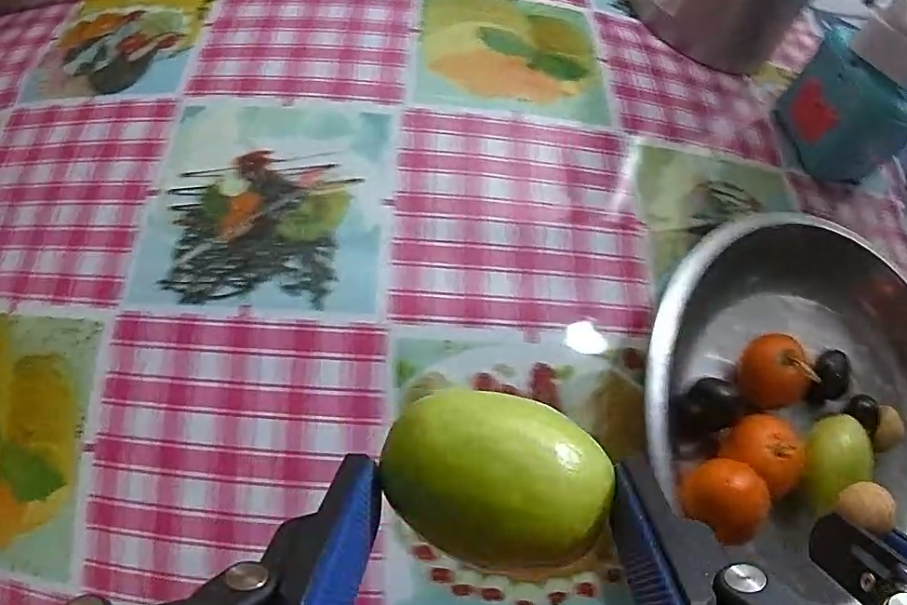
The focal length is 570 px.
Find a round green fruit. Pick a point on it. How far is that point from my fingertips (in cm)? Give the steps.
Where the fingertips would meet: pixel (486, 464), depth ≈ 13.1 cm
Round green fruit: pixel (496, 477), depth ≈ 10.1 cm
Ahead = object depth - fingertip depth = 10.1 - 13.1 = -3.0 cm
Right of the fingertips ≈ 0.2 cm
Down from the fingertips ≈ -0.5 cm
Total distance = sqrt(ahead^2 + right^2 + down^2) = sqrt((-3.0)^2 + 0.2^2 + (-0.5)^2) = 3.0 cm
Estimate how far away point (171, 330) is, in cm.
21.3
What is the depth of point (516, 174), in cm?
27.8
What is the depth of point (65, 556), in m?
0.165
